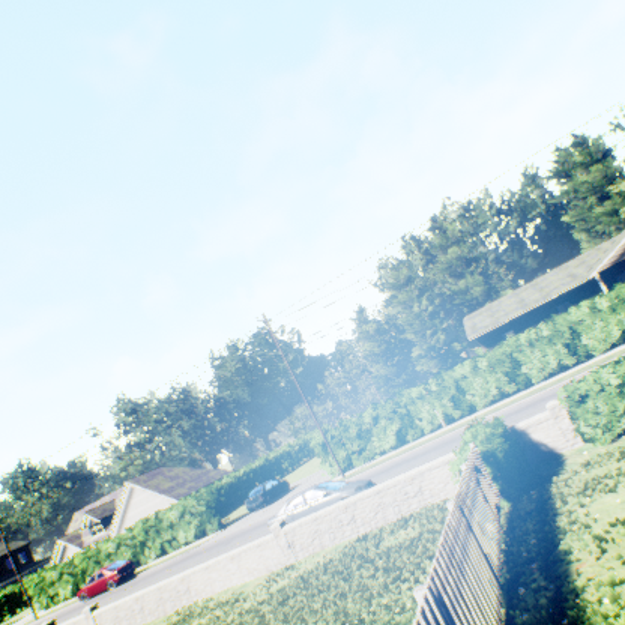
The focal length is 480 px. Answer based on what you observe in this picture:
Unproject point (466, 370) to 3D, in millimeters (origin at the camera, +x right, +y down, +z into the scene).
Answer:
(9623, 3716, 29063)

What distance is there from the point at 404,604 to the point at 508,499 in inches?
165

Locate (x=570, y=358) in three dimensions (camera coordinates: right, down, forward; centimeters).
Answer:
(1495, 275, 2678)

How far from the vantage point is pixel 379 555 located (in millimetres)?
10185

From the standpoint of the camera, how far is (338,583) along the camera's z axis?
9.90m

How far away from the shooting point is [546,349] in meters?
27.4

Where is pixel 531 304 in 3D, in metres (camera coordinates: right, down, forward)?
(18.91, -0.53, 40.51)

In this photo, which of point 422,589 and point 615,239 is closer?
point 422,589

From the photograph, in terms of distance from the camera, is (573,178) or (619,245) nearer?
(619,245)

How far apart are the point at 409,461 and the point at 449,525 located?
2025 cm

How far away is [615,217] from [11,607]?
9946 centimetres

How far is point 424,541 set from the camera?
961cm

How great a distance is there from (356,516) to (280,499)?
2339cm

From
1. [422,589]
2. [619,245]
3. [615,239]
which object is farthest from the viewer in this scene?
[615,239]

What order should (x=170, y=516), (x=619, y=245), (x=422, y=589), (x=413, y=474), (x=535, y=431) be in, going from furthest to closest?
(x=170, y=516)
(x=619, y=245)
(x=413, y=474)
(x=535, y=431)
(x=422, y=589)

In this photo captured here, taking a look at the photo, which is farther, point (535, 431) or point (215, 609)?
point (215, 609)

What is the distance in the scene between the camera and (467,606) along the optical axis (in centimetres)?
411

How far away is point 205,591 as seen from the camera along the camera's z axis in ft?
56.9

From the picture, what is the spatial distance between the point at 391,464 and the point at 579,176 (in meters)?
71.0

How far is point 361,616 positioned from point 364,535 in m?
7.89

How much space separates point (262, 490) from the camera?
37.1 m

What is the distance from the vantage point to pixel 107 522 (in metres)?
54.4

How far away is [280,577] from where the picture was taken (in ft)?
48.0
